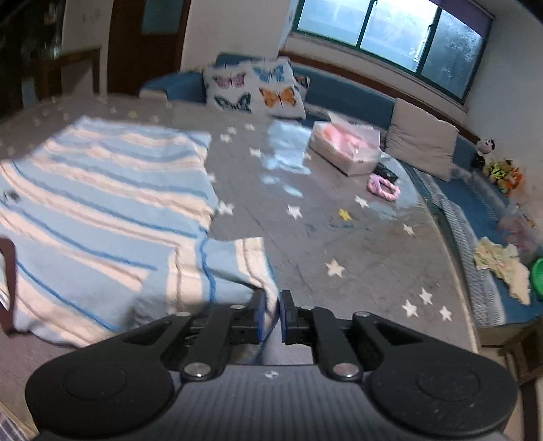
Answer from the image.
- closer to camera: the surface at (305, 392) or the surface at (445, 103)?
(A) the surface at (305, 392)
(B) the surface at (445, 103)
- A
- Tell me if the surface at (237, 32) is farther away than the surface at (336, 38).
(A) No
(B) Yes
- A
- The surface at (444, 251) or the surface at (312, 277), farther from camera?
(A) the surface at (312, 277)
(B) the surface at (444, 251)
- B
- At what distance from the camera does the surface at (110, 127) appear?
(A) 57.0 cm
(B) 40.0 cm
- B
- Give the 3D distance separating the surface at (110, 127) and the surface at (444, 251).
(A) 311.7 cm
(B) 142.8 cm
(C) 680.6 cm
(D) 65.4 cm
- D
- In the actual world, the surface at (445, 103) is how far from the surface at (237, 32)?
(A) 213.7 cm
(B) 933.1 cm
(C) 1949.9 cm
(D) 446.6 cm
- A
